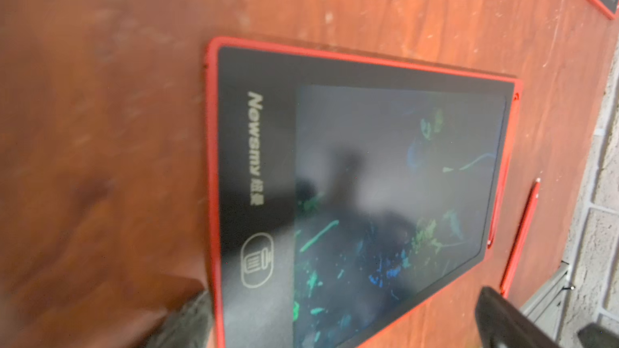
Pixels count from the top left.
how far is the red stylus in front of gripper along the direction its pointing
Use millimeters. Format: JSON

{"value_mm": 126}

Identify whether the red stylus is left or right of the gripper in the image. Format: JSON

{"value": "right"}

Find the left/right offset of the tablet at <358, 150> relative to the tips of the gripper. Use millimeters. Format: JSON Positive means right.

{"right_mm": 5}

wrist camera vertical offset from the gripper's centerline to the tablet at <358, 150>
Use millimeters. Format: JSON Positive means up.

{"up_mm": 30}

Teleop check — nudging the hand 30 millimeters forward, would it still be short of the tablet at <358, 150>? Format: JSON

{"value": true}

